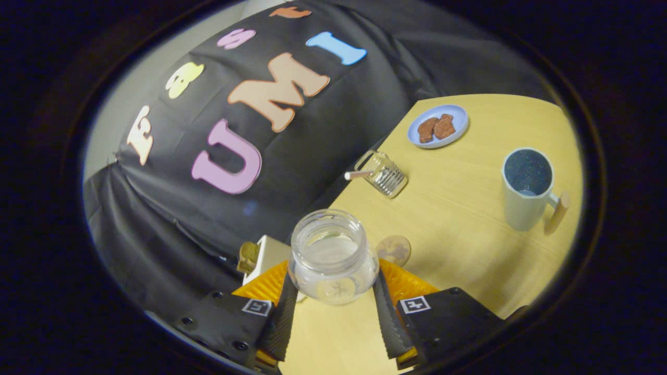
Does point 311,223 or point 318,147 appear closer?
point 311,223

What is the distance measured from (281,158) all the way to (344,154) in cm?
24.8

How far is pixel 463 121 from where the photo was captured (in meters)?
0.32

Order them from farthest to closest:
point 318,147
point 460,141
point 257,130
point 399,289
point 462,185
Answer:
point 318,147 → point 257,130 → point 460,141 → point 462,185 → point 399,289

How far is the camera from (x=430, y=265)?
0.713 ft

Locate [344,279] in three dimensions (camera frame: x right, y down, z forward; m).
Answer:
(0.004, 0.063, 0.097)

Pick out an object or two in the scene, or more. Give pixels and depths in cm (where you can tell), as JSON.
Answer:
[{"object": "pale speckled mug", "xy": [526, 190]}, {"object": "round coaster", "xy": [394, 249], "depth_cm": 28.8}]

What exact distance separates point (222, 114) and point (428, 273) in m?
0.79

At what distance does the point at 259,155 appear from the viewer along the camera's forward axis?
569mm

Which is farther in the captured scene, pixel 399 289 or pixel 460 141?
pixel 460 141

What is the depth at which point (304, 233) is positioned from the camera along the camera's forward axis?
106 mm

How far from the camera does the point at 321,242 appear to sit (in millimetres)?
106

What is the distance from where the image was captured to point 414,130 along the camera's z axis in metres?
0.45

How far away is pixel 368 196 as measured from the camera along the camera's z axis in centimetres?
44.9

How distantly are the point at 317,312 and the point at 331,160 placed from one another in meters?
0.59

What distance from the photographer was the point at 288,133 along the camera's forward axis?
573 mm

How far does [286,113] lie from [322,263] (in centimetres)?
61.6

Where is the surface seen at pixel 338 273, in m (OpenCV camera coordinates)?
(0.000, 0.056, 0.095)
